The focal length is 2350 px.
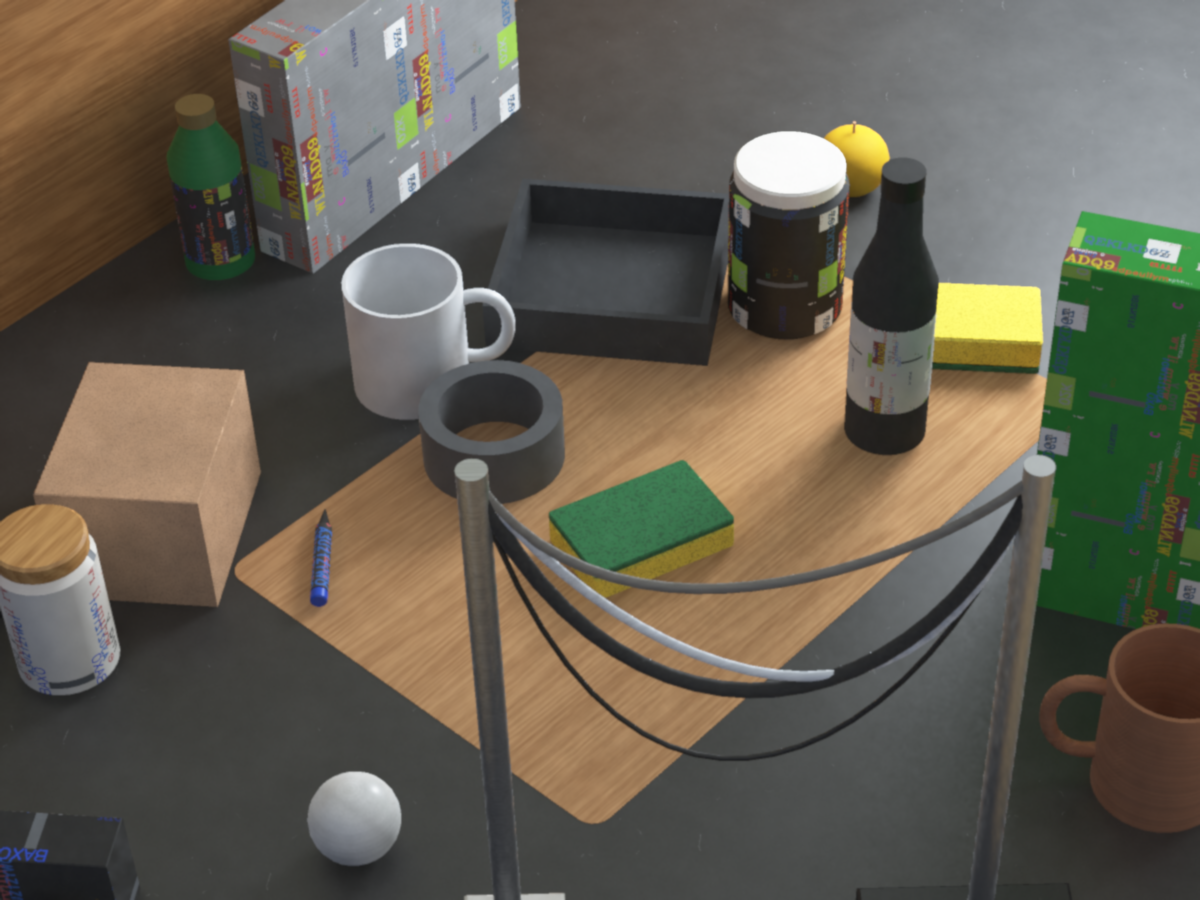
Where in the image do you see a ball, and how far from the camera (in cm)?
(354,818), 140.8 cm

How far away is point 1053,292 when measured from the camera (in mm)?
1846

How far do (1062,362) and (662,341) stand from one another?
1.335 feet

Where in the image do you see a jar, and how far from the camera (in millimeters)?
(55, 601), 1492 millimeters

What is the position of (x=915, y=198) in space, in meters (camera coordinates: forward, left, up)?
(1.577, -0.212, 0.169)

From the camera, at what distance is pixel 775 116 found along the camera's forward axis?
2037 mm

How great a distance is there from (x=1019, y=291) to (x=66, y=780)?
79.7cm

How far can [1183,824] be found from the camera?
1445mm

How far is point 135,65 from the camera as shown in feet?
6.029

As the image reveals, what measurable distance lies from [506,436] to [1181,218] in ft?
1.962

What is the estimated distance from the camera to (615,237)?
1.908 m

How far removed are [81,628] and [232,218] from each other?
452mm

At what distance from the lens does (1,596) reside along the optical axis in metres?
1.502

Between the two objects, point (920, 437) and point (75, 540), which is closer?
point (75, 540)

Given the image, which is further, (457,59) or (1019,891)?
(457,59)

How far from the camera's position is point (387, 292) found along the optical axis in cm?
177.6

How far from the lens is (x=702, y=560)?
1.634 meters

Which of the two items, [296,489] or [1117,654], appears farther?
[296,489]

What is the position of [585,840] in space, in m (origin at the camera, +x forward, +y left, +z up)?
(1.455, 0.009, -0.242)
